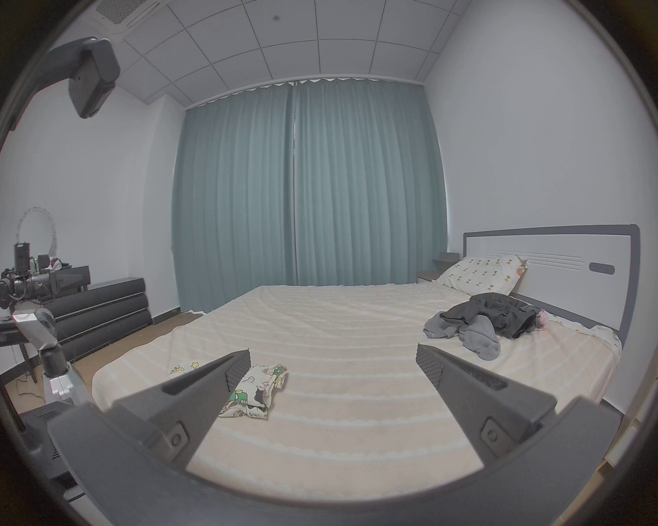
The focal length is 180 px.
Question: Depth ordering question: the spot at column 451, row 225 in front of the spot at column 381, row 374 relative to the camera? Answer yes or no.
Answer: no

Question: If I drew a straight line from the spot at column 278, row 189 to the spot at column 451, row 225, how long would it be? Use centimetres.
Answer: Roughly 190 cm.

Question: Distance, the spot at column 419, row 208 to the spot at column 322, row 138? Use centimetres.
Answer: Just about 130 cm.

Question: What's the depth of the spot at column 278, row 189 in this frame? Use centimetres.
Answer: I'd estimate 175 cm.

Question: Give the 3D distance separating the spot at column 381, row 374 and the spot at column 311, row 101. Use centimetres.
Answer: Best guess: 254 cm.

Question: Where along the depth axis is the spot at column 311, row 101, counting from the camera? Use centimetres.
Answer: About 163 cm.

